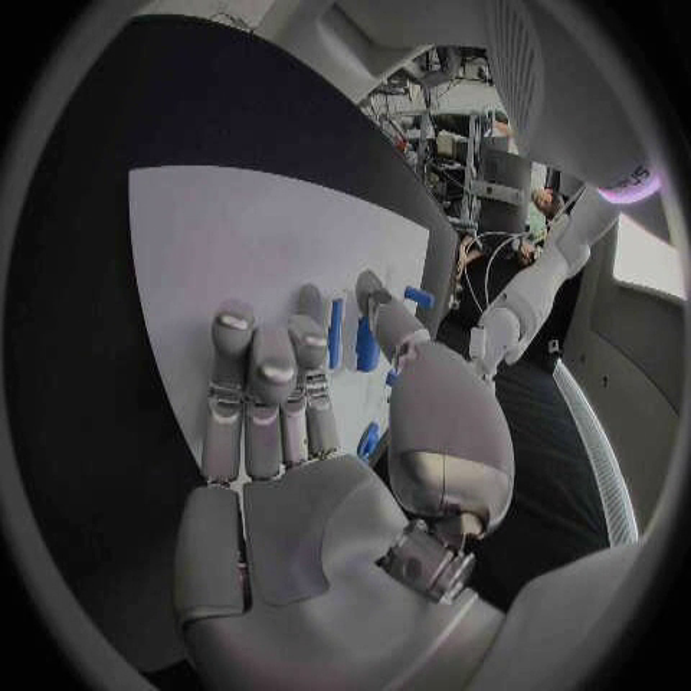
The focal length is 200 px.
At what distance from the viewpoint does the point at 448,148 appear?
3.144 ft

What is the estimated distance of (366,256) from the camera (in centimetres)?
17.8

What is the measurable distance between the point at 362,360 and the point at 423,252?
0.748 feet

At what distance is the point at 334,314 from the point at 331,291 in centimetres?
1.7

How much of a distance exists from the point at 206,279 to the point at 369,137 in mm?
153

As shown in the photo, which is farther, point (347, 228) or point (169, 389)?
point (347, 228)

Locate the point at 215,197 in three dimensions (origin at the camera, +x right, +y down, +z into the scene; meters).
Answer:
(-0.058, -0.055, 0.070)

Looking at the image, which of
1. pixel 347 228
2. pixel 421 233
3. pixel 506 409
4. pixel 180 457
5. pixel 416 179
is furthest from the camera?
pixel 506 409

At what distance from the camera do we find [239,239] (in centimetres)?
8.7

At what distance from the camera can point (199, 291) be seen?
0.259ft

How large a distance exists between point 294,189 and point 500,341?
0.452m

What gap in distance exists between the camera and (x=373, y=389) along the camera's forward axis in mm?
300

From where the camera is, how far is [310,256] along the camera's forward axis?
5.01 inches

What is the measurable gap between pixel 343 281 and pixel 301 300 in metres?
0.045

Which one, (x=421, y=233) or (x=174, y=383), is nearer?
(x=174, y=383)

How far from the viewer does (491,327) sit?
357 mm

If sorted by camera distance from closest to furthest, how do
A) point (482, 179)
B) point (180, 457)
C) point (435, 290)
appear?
point (180, 457) → point (435, 290) → point (482, 179)

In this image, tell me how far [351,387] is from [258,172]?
7.98 inches

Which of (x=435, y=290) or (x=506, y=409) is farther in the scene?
(x=506, y=409)

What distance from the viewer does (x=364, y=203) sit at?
0.501ft

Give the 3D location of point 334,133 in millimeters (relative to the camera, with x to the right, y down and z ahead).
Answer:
(-3, -116, 104)

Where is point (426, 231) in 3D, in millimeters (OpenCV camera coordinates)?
(151, -158, 297)

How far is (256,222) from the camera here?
3.58 inches
